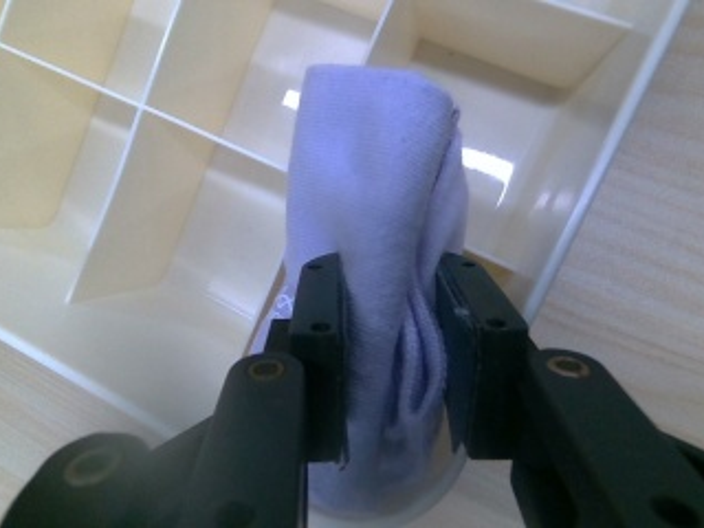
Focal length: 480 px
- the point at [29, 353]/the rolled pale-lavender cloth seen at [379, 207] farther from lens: the point at [29, 353]
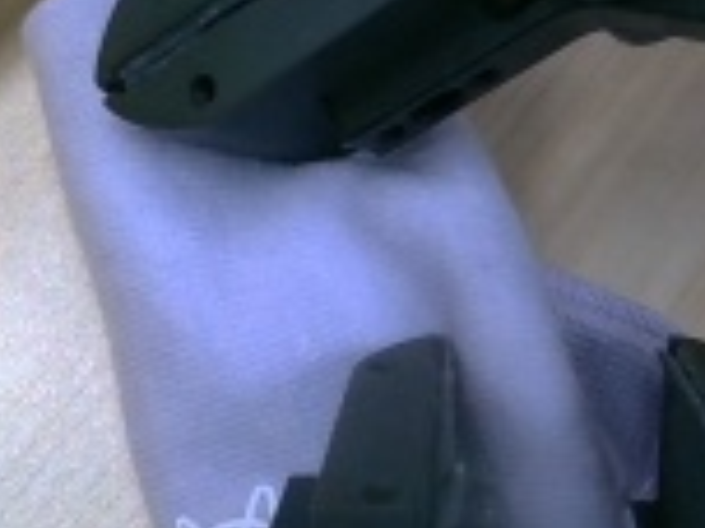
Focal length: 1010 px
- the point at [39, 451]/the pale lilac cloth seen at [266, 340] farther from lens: the point at [39, 451]
